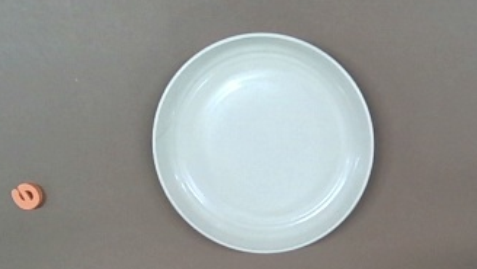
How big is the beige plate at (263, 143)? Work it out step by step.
True size ≈ 19.8 cm
Edge pixels: (153, 143), (374, 143)
Apparent size = 374 - 153 = 221 px
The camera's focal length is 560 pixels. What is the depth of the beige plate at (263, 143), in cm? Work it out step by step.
Depth = focal length × true size / apparent size = 560 × 19.8 / 221 = 50.2 cm
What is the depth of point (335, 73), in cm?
48.9
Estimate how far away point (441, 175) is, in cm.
52.5
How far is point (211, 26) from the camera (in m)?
0.500
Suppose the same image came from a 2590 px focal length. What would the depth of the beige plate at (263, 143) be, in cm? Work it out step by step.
Depth = focal length × true size / apparent size = 2590 × 19.8 / 221 = 232.0 cm
